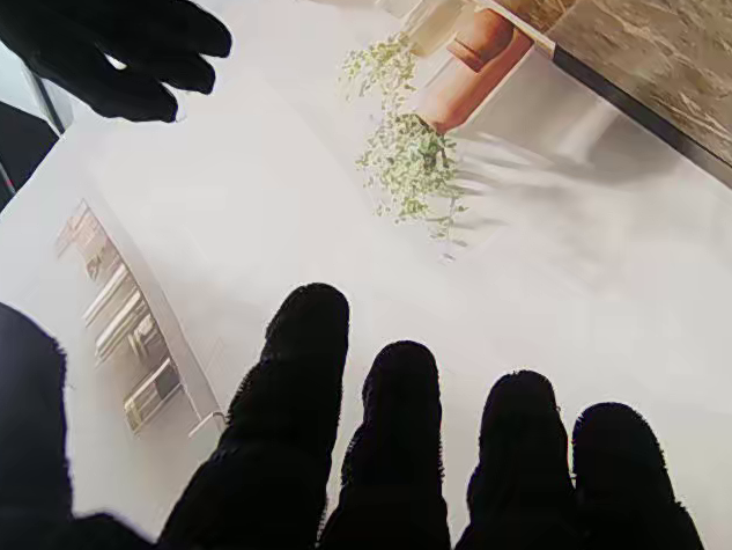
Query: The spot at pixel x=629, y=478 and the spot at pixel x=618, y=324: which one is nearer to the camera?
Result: spot at pixel x=629, y=478
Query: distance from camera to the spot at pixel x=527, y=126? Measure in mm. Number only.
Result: 720
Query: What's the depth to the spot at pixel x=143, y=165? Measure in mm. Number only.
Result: 1093
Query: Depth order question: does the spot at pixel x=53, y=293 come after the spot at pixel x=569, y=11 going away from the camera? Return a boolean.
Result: True
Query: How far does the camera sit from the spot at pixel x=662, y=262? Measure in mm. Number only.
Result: 627
